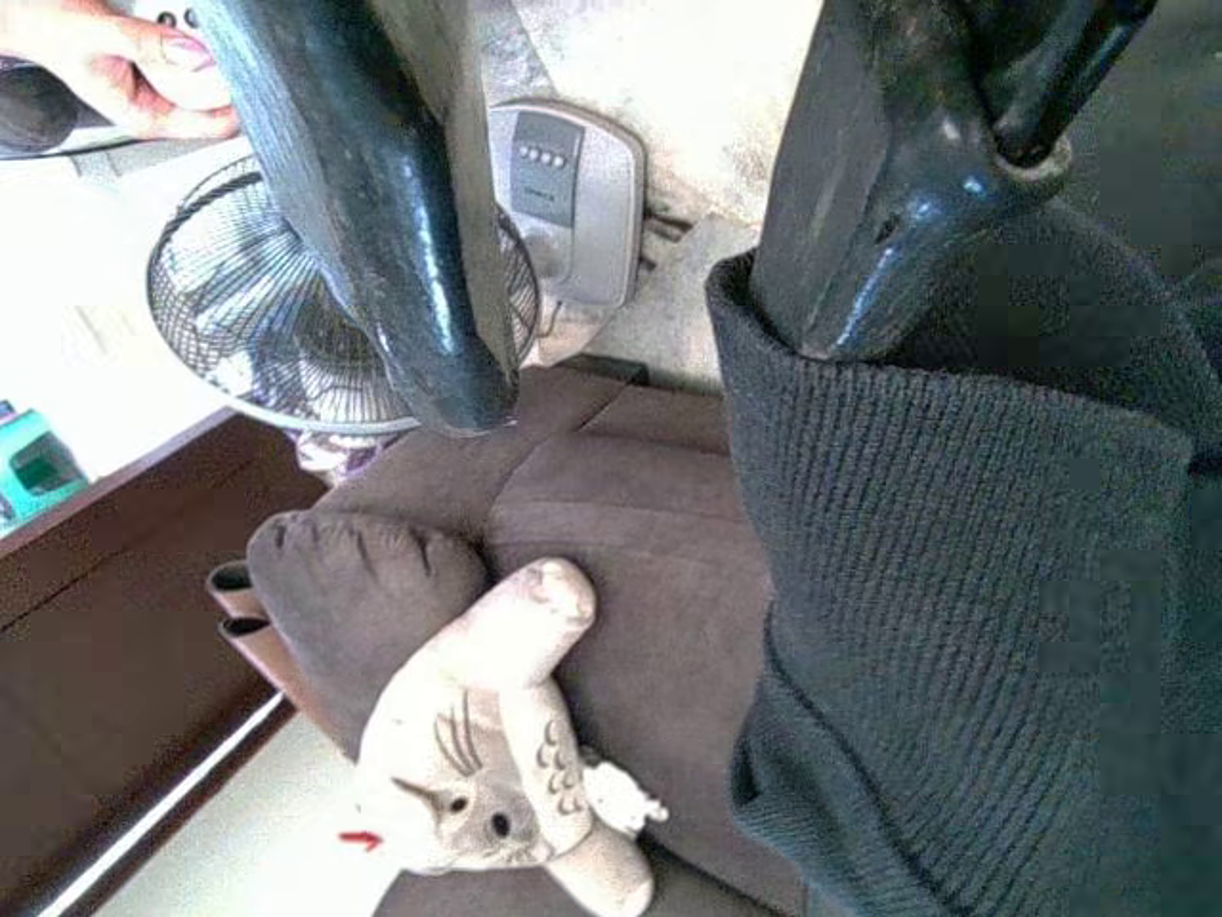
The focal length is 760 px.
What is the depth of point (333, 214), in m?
0.06
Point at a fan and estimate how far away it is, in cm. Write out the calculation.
Location: (287, 308)
Edges: (181, 206), (327, 433)
Size in pixels = √((327 − 181)² + (433 − 206)²) = 270 px
Actual size ≈ 25.1 cm
Distance from the camera = focal length × actual size ÷ size in pixels = 760 × 25.1 ÷ 270 = 70.7 cm
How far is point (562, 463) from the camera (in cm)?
78.5
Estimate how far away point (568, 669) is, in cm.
73.8
